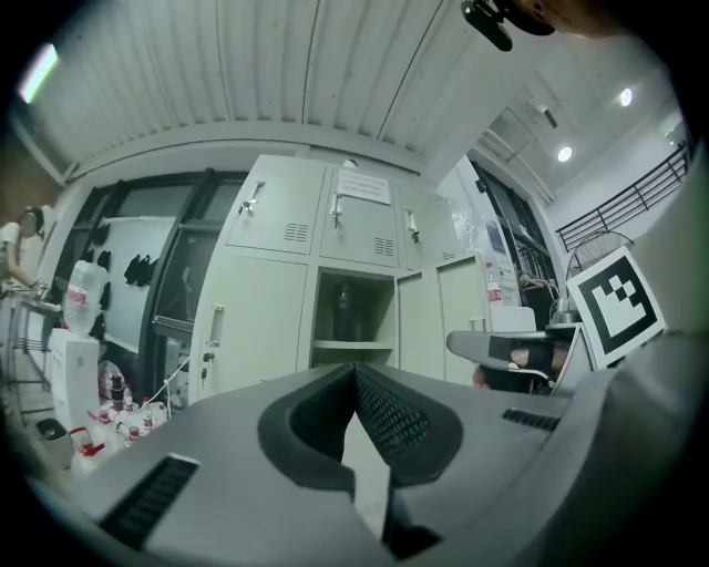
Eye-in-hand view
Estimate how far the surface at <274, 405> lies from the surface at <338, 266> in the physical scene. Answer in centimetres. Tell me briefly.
A string stretched from the surface at <338, 266> to the surface at <274, 405> would measure 40.9 centimetres.
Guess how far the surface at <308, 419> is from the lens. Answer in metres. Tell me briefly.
The camera sees the surface at <308, 419> at a depth of 0.061 metres.
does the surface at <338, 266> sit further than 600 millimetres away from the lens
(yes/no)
no
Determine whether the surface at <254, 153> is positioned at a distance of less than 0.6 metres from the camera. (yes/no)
no
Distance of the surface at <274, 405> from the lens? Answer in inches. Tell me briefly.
The surface at <274, 405> has a depth from the camera of 2.2 inches.
